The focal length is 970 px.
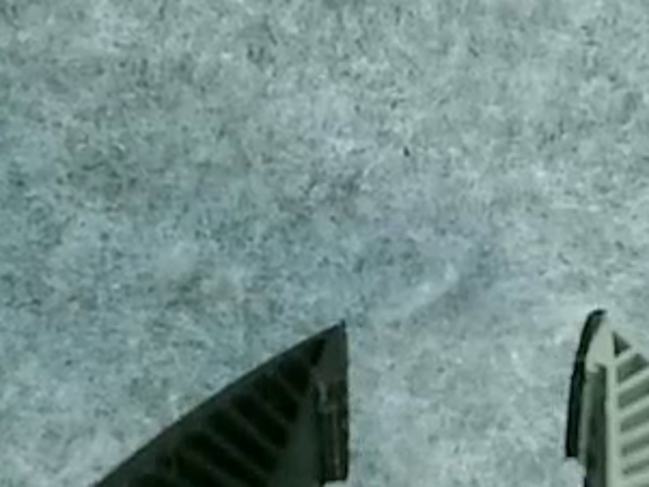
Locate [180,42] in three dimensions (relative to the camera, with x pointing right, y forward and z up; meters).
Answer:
(-0.022, 0.151, 0.031)

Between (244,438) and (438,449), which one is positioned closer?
(244,438)

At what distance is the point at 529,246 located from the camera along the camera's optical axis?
0.465 ft

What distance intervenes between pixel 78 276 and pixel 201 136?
0.096 feet

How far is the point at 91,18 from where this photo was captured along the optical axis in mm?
154

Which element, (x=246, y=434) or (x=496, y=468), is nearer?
(x=246, y=434)

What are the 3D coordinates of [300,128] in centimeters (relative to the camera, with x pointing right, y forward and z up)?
(-0.4, 14.8, 1.8)

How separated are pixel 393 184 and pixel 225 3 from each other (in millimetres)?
38

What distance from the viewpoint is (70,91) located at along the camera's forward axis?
0.507 ft

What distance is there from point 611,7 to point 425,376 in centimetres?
6.1

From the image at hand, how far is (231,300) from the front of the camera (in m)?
0.15

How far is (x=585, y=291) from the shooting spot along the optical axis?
5.53 inches

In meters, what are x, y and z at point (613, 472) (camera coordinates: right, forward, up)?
(0.029, 0.098, -0.023)

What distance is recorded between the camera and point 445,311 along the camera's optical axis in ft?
0.47

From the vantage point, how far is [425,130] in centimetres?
14.4

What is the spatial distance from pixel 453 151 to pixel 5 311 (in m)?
0.07

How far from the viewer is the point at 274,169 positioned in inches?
5.85

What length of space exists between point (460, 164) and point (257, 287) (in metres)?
0.04

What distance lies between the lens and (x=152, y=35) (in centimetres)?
15.2

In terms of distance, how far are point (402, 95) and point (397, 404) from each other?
46 millimetres
